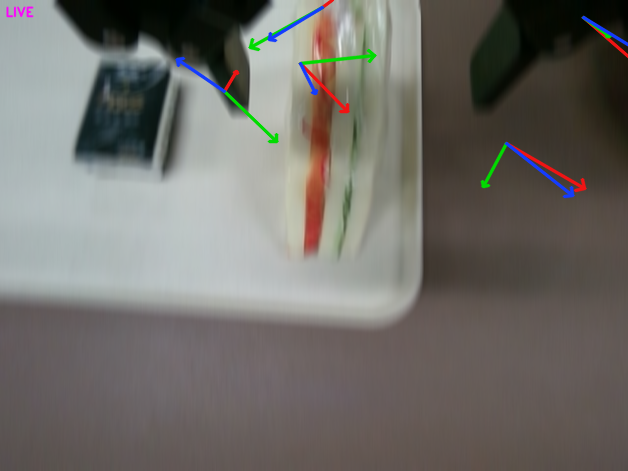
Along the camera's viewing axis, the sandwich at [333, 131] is 205 millimetres out.
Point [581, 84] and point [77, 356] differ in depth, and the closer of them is point [77, 356].
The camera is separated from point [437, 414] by 237 millimetres.
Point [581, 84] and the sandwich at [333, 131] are 221 millimetres apart.
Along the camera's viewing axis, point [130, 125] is 253 millimetres out.
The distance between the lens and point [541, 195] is 269 millimetres.
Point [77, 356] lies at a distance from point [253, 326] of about 116 millimetres.
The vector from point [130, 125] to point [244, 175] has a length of 82 millimetres.
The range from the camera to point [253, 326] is 249 millimetres.
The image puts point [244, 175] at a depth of 272 millimetres.
